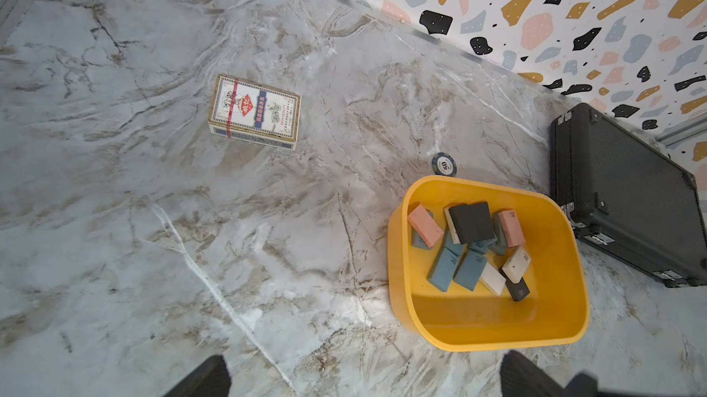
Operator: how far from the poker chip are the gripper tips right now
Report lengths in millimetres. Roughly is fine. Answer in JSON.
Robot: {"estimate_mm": 332}
